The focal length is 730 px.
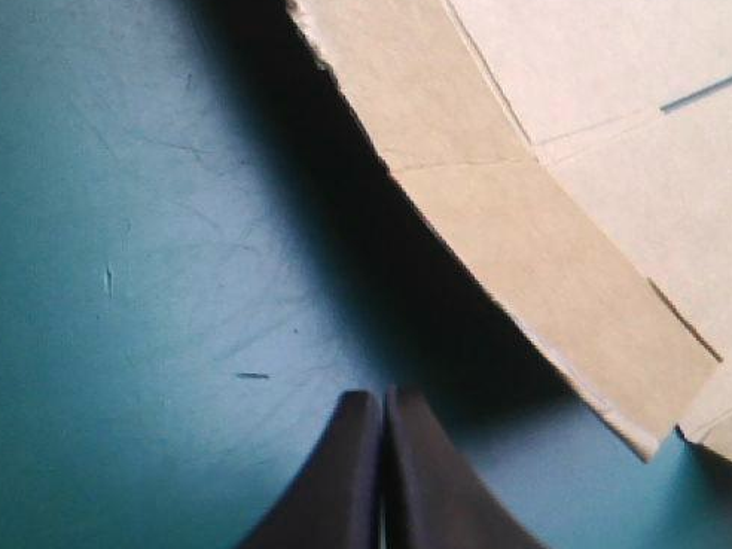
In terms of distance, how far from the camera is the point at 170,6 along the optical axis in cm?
24.5

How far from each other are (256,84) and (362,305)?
8.2 cm

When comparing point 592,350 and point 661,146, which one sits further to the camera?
point 661,146

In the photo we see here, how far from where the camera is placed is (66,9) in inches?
9.30

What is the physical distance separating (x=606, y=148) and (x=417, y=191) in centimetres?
11.7

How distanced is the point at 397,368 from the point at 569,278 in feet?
0.197

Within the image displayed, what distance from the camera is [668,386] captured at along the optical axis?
0.629 ft

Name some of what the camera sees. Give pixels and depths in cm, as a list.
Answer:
- box [621, 153]: 26.7 cm

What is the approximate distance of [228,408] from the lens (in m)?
0.214

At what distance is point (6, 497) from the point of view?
0.643 ft

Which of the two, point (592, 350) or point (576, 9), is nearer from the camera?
point (592, 350)

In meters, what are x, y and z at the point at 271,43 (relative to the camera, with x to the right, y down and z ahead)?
(-0.032, -0.079, 0.249)

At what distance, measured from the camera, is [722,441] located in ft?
0.790

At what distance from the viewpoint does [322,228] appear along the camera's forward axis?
0.235 meters

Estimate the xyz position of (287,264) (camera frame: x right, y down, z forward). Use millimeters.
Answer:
(-24, -3, 230)

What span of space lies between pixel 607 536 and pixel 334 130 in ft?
0.509

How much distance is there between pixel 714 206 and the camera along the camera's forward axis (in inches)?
10.61
